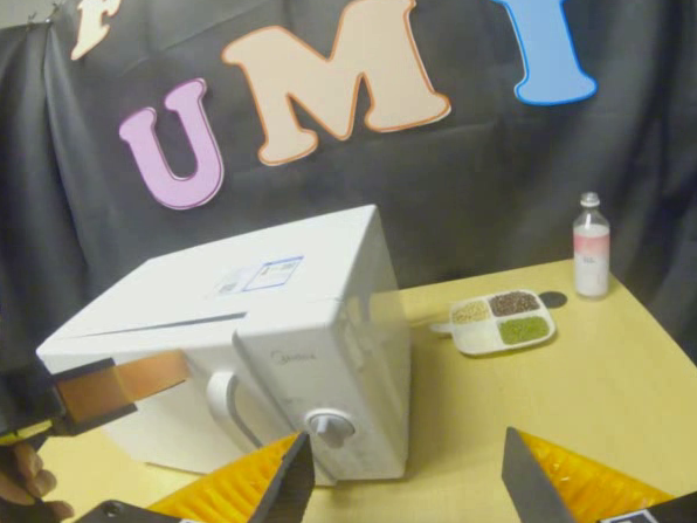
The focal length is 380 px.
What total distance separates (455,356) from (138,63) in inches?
37.37

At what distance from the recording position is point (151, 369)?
24.6cm

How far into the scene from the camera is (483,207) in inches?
25.10

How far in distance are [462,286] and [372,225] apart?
1.062ft

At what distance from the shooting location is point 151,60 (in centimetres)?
63.4

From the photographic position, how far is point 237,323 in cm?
27.8

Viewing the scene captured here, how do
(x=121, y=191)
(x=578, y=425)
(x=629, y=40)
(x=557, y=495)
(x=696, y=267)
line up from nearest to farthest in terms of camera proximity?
(x=557, y=495)
(x=578, y=425)
(x=629, y=40)
(x=696, y=267)
(x=121, y=191)

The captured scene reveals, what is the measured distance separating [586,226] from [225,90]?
2.292 ft

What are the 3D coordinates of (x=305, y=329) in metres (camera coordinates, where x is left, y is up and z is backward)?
(0.030, -0.052, -0.250)

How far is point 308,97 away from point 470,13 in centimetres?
33.4

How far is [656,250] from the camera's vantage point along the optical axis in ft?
1.932

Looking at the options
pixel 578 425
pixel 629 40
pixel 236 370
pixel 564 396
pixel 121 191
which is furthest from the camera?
pixel 121 191

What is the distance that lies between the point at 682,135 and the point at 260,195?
2.835 feet

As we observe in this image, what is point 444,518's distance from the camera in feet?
0.863

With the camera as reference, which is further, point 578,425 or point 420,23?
point 420,23

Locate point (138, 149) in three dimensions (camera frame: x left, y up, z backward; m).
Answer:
(0.498, 0.300, -0.736)

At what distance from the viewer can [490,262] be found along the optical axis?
68.2 centimetres

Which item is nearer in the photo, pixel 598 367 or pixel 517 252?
pixel 598 367

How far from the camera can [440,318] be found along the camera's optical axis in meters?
0.605

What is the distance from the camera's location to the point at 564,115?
0.526 metres

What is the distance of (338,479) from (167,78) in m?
0.868

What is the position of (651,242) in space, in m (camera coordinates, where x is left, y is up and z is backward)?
(-0.621, 0.057, -0.584)

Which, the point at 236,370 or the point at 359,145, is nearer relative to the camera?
the point at 236,370
